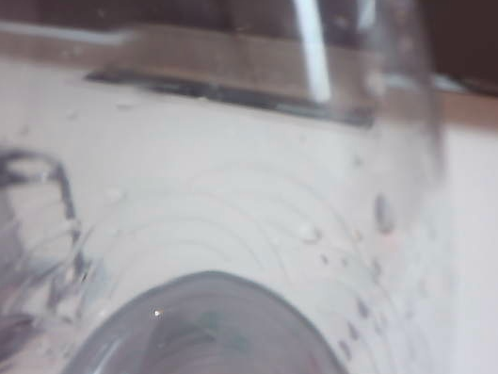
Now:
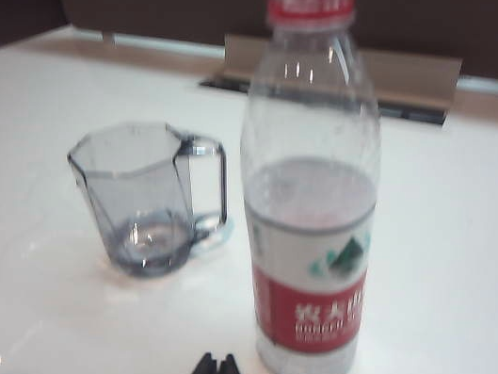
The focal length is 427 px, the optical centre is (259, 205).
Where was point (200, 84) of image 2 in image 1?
[87, 77]
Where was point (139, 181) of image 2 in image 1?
out of view
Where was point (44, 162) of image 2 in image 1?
out of view
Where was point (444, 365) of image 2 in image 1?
out of view
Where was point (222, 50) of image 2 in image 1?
[120, 39]
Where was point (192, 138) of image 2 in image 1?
[10, 157]
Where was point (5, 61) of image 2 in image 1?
out of view
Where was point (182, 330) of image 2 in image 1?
out of view
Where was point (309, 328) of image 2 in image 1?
out of view
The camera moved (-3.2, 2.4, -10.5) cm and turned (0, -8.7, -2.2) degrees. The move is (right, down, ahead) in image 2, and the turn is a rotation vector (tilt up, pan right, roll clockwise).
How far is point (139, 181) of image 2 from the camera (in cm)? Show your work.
In image 1: out of view, so can't triangulate
Estimated depth ≈ 28.0 cm
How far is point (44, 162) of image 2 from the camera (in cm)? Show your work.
In image 1: out of view, so can't triangulate
Estimated depth ≈ 49.8 cm
